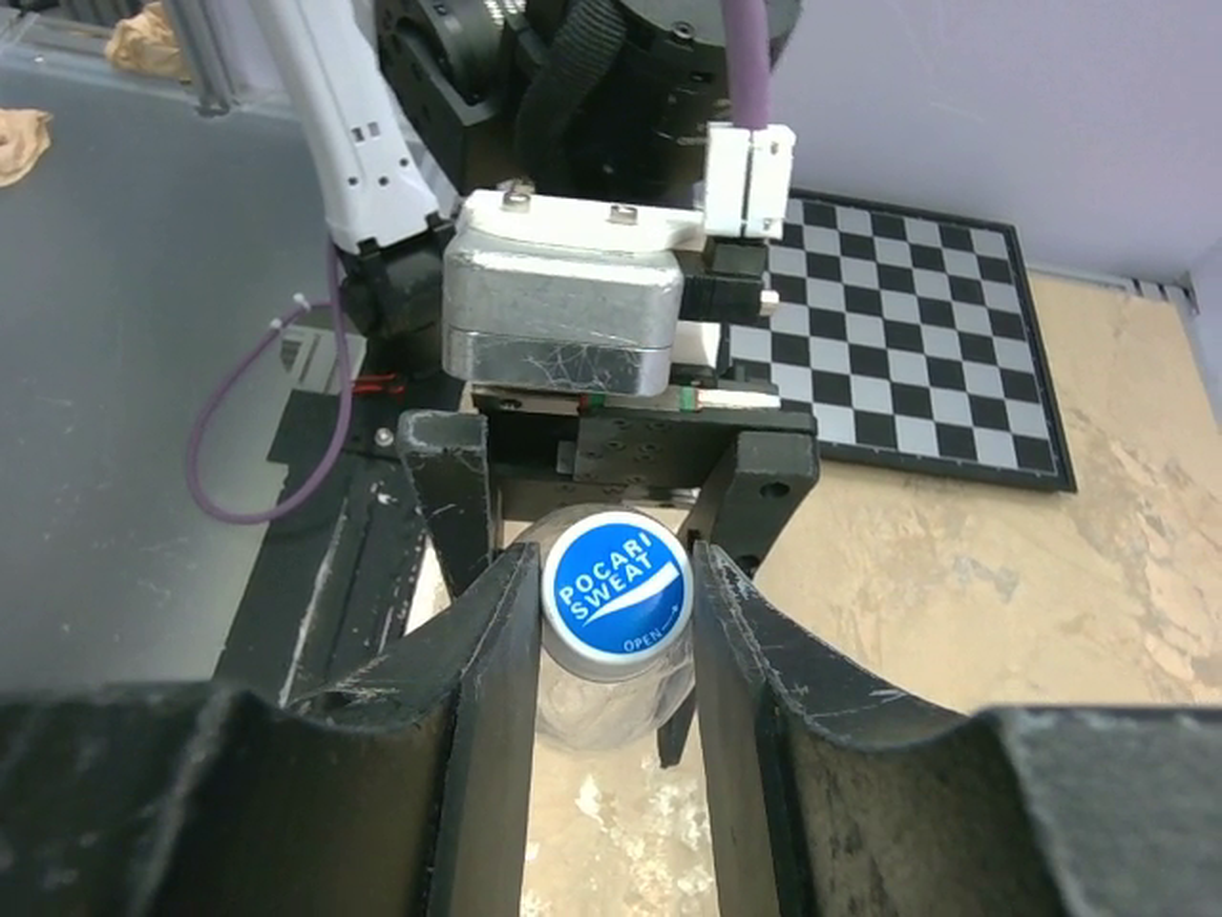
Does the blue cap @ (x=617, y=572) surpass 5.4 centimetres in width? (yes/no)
no
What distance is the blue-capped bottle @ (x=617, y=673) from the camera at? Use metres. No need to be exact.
0.13 metres
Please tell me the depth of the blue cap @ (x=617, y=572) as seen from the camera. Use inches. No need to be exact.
5 inches
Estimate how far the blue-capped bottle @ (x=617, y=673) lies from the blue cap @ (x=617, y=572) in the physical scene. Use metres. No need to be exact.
0.02 metres
